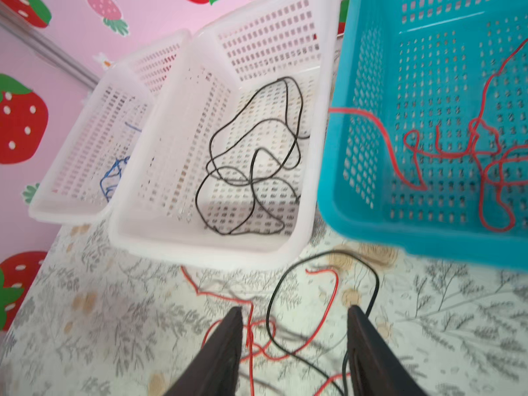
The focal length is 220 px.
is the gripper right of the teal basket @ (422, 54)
no

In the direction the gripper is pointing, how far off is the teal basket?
Approximately 11.4 inches.

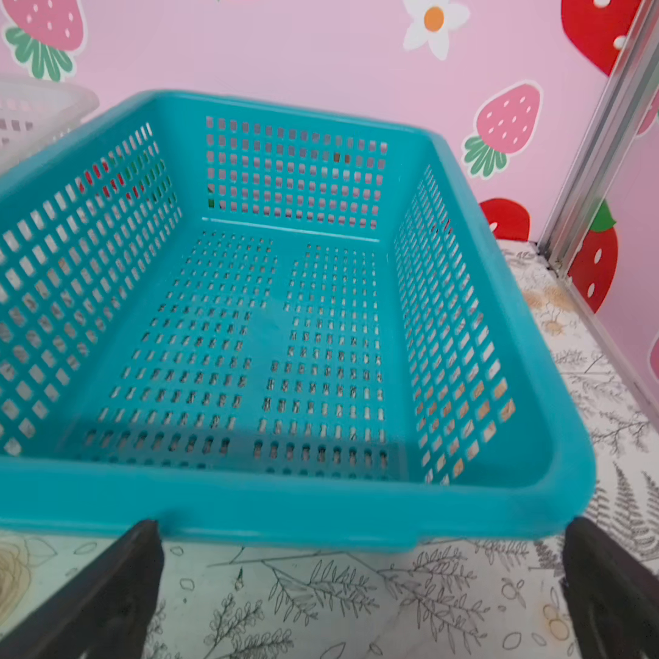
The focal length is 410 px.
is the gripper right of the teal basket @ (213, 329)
yes

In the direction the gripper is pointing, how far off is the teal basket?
Approximately 7.8 inches.

